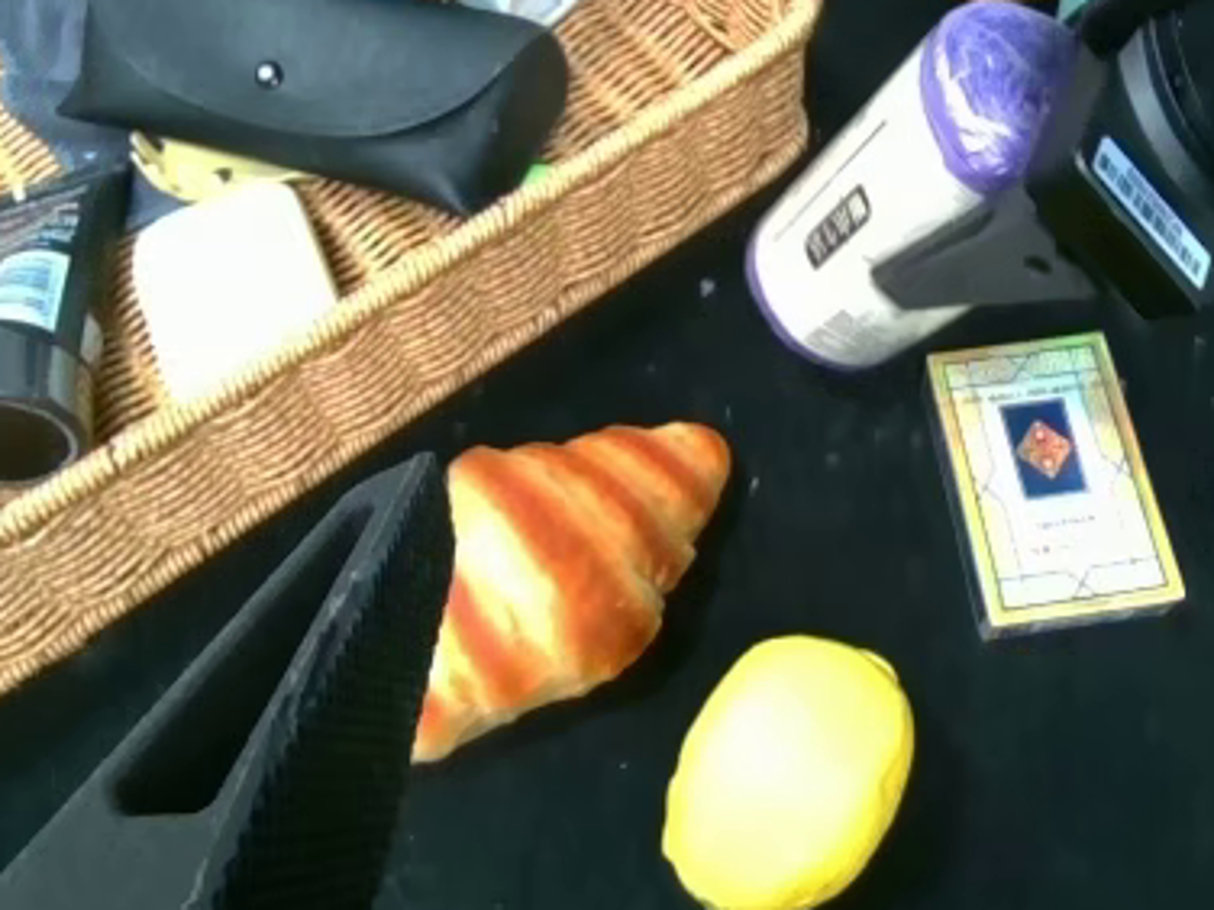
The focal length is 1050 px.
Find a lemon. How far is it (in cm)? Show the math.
Pixel: (795, 756)
Opposite edges: (687, 746), (894, 819)
Size in the image = sqrt((894 - 687)**2 + (819 - 746)**2) = 219 px
True size ~ 5.7 cm
Depth = focal length * true size / size in the image = 1050 * 5.7 / 219 = 27.3 cm
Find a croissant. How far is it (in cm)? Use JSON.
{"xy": [582, 514], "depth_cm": 30.5}
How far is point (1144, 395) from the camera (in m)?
0.367
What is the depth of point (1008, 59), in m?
0.262
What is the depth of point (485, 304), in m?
0.348
